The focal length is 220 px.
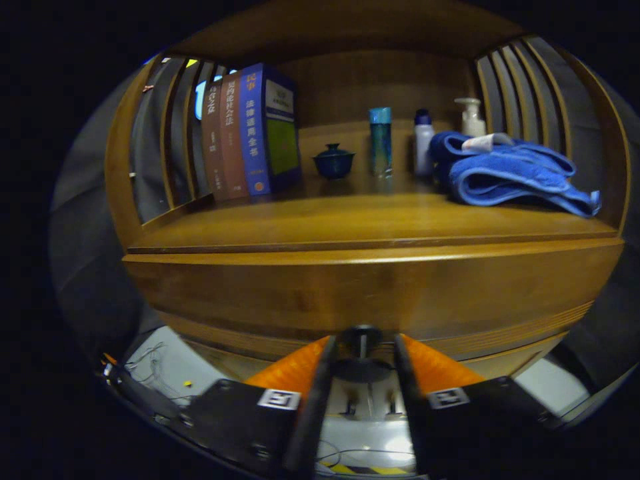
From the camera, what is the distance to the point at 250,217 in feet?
0.639

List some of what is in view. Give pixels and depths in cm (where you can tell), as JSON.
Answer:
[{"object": "dark lidded cup", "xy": [333, 161], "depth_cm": 32.5}, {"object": "countertop", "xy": [349, 223], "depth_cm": 14.0}, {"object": "teal bottle", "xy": [380, 141], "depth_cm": 31.9}, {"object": "white bottle", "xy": [423, 143]}, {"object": "folded blue towel", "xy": [509, 177], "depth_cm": 12.3}, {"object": "pump bottle", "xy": [471, 119], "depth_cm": 25.7}]

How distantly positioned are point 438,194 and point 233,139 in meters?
0.298

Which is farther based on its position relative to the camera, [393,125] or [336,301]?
[393,125]

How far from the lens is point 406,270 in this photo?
0.321 ft

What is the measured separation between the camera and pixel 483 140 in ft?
0.444

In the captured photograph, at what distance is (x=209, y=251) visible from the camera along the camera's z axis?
5.33 inches

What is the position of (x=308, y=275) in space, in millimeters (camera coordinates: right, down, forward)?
(-6, 20, 110)

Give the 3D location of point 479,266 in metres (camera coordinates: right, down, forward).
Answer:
(0.079, 0.015, 0.088)

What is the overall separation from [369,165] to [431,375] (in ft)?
1.438

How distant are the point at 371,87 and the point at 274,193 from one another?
33.1 centimetres

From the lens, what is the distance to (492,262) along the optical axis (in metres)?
0.085

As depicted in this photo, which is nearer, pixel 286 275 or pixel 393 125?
pixel 286 275

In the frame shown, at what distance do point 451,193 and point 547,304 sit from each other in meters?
0.147

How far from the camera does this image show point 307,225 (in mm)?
149

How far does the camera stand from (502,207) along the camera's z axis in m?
0.136

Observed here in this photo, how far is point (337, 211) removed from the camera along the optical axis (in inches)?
6.65

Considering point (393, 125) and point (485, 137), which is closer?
point (485, 137)
